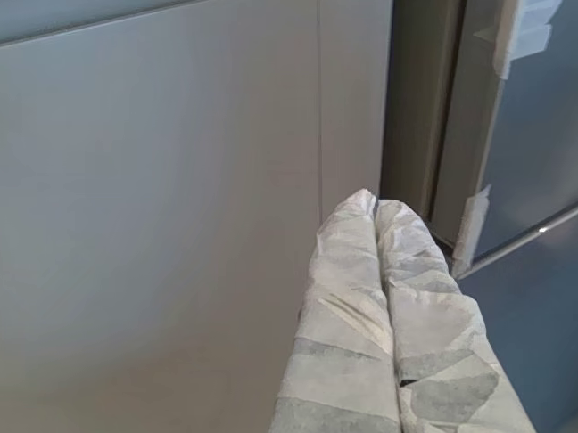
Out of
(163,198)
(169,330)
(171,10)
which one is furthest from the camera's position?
(169,330)

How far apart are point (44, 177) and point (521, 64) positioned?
13.55 inches

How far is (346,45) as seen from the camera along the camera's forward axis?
45.3 cm

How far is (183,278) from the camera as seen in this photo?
1.621ft

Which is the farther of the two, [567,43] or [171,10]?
[567,43]

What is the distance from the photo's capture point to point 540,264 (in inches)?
25.95

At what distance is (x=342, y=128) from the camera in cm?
49.8

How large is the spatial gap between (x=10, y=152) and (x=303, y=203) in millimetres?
240

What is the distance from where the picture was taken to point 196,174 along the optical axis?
44.3 centimetres

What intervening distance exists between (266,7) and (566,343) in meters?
0.758

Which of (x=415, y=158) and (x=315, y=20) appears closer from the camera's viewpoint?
(x=315, y=20)

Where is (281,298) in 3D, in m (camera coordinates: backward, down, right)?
(-0.581, 0.081, -0.008)

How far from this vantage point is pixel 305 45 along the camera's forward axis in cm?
43.3

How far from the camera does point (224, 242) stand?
0.496 m

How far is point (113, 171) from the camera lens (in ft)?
1.333

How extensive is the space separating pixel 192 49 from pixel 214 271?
19.7 centimetres

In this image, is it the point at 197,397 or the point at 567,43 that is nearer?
the point at 567,43

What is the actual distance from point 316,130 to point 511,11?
16.9 centimetres

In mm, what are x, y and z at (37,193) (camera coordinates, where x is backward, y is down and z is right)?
(-387, -14, -162)

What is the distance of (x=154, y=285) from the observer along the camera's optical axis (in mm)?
482

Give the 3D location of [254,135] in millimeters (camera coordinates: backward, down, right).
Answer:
(-453, -61, -27)

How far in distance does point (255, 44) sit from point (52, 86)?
134mm

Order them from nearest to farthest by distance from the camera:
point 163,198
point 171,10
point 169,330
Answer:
point 171,10
point 163,198
point 169,330
